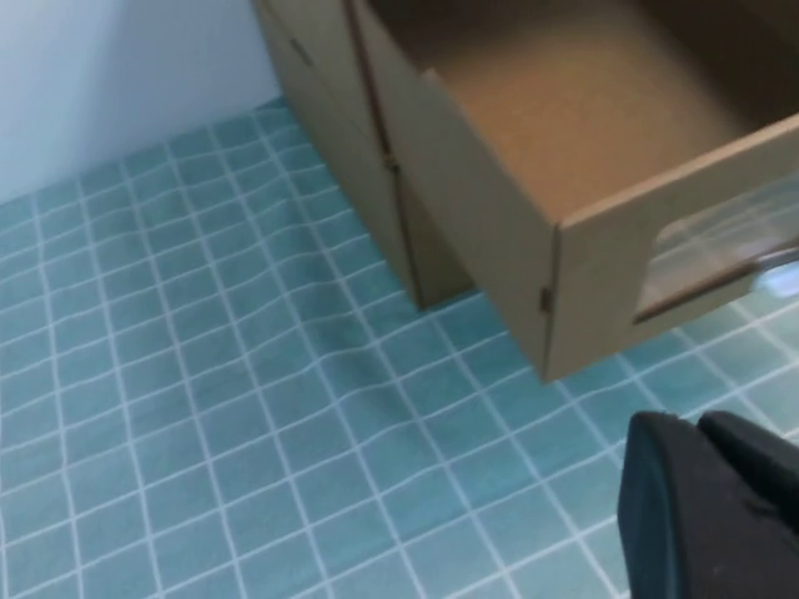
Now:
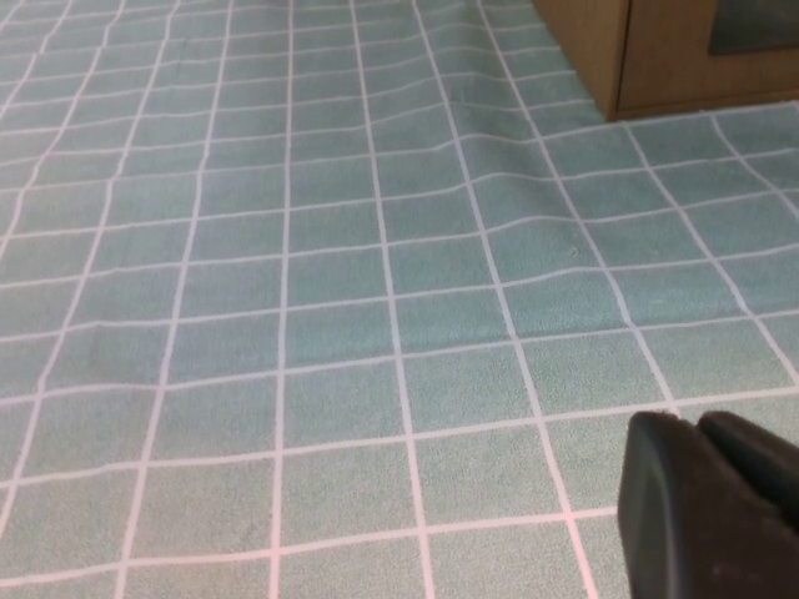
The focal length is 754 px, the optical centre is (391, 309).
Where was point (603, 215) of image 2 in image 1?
[434, 410]
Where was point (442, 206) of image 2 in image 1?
[322, 429]
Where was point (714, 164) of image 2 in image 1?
[499, 340]
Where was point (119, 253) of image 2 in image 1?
[95, 543]
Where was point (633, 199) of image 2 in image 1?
[451, 389]
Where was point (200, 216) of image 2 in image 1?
[144, 487]
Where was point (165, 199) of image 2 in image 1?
[110, 476]
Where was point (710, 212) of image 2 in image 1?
[503, 390]
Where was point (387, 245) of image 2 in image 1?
[293, 477]
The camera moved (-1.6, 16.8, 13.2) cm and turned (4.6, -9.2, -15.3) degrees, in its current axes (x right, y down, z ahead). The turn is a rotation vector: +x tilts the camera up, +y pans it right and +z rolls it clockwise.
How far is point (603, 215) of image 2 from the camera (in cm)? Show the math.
In image 1: (434, 410)
Lens distortion: small
With the camera's turn undone = (434, 410) rotated by (-4.6, 9.2, 15.3) degrees = (520, 499)
Parallax in y = 499 - 215 = 284 px
Pixels from centre = 499 - 309 = 190 px
Depth = (focal length * move down - pixels from centre * move ahead) / parallax = (754 * 16.8 - 190 * 13.2) / 284 = (12667.2 - 2508) / 284 = 10159.2 / 284 = 35.8 cm
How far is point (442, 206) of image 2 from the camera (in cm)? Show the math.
In image 1: (322, 429)
Lens distortion: small
With the camera's turn undone = (322, 429) rotated by (-4.6, 9.2, 15.3) degrees = (404, 484)
Parallax in y = 484 - 206 = 278 px
Pixels from centre = 484 - 309 = 175 px
Depth = (focal length * move down - pixels from centre * move ahead) / parallax = (754 * 16.8 - 175 * 13.2) / 278 = (12667.2 - 2310) / 278 = 10357.2 / 278 = 37.3 cm
